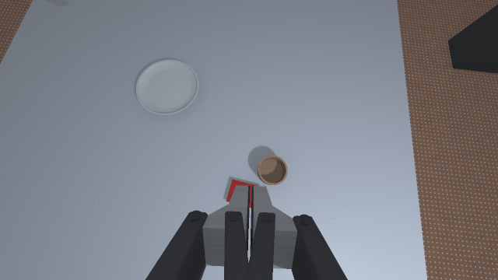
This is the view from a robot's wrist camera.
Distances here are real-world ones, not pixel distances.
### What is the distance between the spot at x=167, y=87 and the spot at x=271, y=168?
32.0 centimeters

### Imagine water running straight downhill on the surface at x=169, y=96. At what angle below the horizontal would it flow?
0 degrees

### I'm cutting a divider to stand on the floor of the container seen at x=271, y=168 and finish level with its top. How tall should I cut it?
2.7 centimeters

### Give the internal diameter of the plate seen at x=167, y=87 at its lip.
14.3 centimeters

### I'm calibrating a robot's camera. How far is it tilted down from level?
75 degrees

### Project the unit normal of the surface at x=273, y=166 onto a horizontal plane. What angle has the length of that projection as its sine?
0 degrees

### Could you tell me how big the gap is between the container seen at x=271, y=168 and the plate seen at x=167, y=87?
21.4 centimeters

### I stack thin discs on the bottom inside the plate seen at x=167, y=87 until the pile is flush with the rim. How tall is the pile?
0.8 centimeters

